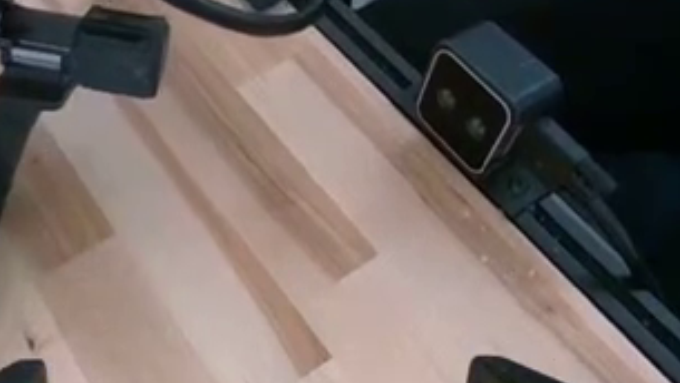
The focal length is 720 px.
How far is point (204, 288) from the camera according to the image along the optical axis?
303mm

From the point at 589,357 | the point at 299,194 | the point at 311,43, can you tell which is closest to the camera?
the point at 589,357

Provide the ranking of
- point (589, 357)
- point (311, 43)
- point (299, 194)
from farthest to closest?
point (311, 43), point (299, 194), point (589, 357)

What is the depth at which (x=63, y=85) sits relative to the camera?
26.7 cm

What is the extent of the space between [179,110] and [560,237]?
18.2 centimetres

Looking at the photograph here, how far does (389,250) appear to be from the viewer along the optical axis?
0.32 m

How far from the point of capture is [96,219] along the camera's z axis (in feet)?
1.04

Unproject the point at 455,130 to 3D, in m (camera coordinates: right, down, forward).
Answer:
(0.047, -0.025, 0.326)

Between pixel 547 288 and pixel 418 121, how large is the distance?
9.5 centimetres

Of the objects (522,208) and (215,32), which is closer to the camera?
(522,208)

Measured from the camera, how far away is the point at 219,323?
0.29m

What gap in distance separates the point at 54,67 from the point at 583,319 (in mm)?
229

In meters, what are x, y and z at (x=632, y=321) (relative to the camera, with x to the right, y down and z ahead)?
(0.113, 0.053, 0.308)

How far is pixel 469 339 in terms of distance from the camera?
0.30 m

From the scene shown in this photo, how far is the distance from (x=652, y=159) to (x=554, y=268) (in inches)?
11.33

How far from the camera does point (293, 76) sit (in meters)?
0.37

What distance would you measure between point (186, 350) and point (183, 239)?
0.172 ft

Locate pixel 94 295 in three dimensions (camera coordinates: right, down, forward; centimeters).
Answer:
(-10.6, 4.4, 29.7)

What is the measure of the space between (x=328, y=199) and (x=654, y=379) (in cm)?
14.6

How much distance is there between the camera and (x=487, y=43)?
1.010 feet

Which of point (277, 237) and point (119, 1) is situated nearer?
point (277, 237)

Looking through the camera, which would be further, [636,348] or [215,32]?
[215,32]

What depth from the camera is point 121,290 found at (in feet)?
0.98
